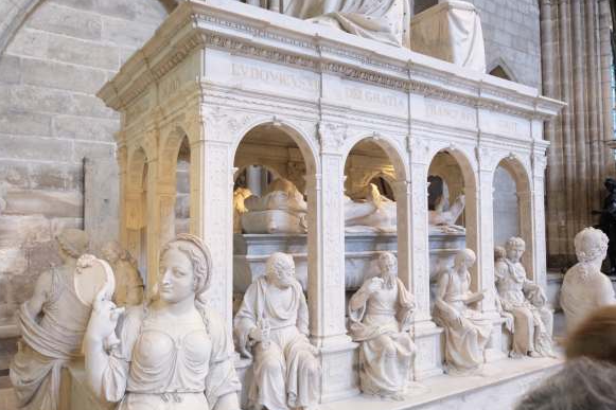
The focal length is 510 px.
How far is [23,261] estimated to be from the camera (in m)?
6.09

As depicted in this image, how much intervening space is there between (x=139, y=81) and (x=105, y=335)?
2.77 m

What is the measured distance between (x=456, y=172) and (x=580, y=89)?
261 inches

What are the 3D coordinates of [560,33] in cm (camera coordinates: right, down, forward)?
(588, -400, 1201)

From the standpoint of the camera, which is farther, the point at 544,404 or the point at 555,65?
the point at 555,65

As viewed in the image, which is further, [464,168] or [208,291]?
[464,168]

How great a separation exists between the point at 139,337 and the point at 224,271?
43.2 inches

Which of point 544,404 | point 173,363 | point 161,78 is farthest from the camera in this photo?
point 161,78

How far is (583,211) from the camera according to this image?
1120cm

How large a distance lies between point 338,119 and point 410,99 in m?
0.92

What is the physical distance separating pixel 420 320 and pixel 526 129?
2814mm

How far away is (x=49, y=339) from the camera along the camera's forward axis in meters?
3.83

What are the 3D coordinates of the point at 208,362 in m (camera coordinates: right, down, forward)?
(-0.54, 0.86, 2.80)

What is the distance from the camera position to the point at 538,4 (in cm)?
1229

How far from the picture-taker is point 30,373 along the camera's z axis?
379 cm

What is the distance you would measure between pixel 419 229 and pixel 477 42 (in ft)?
8.15

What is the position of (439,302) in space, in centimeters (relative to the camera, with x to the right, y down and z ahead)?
(128, 95, 501)

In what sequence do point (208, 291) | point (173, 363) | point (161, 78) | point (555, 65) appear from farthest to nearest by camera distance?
point (555, 65)
point (161, 78)
point (208, 291)
point (173, 363)

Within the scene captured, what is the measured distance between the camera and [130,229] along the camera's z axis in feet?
18.1

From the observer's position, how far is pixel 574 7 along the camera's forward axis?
1194 centimetres

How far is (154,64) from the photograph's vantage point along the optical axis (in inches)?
173

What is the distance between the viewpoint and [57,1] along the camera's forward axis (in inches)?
256

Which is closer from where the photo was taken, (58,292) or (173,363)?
(173,363)
